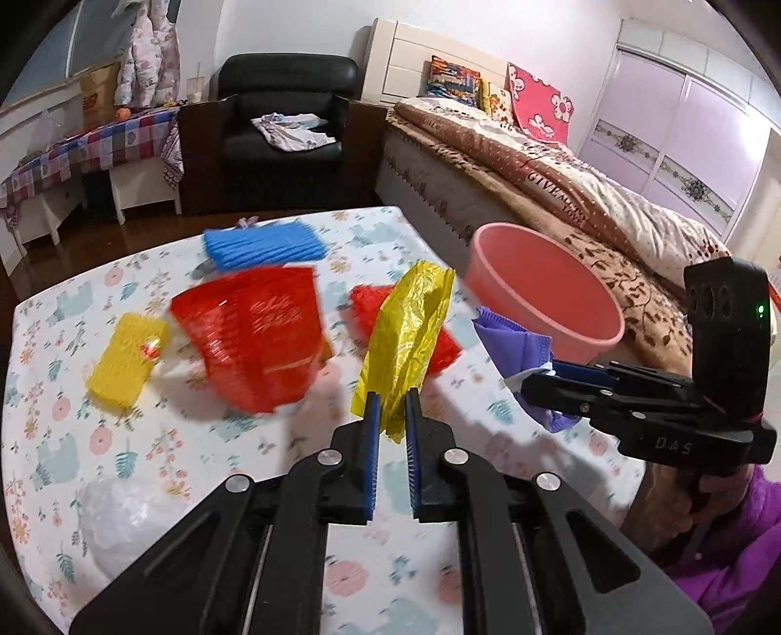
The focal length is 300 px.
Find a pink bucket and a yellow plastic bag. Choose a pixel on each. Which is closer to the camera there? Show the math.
Pink bucket: at (522, 274), depth ≈ 42.9 cm
Yellow plastic bag: at (410, 318), depth ≈ 14.6 cm
Comparison: 14.6 < 42.9
Closer: yellow plastic bag
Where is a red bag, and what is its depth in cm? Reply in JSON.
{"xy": [253, 323], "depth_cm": 14.7}
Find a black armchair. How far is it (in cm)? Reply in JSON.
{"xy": [256, 84], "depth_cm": 110.8}
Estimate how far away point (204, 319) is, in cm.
14.4
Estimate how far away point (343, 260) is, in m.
0.303
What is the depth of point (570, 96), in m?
1.759
